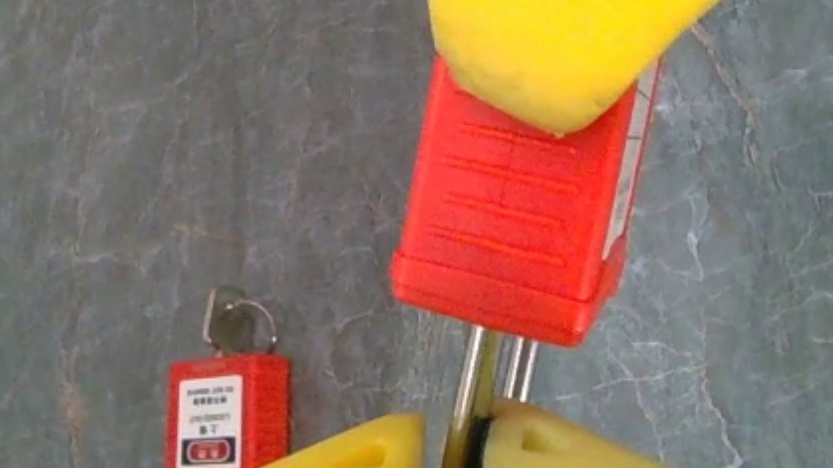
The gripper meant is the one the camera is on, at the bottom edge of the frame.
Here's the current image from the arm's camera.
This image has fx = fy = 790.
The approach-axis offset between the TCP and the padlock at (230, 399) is 12.8cm.
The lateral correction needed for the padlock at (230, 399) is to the left.
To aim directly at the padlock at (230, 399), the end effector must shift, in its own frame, down.
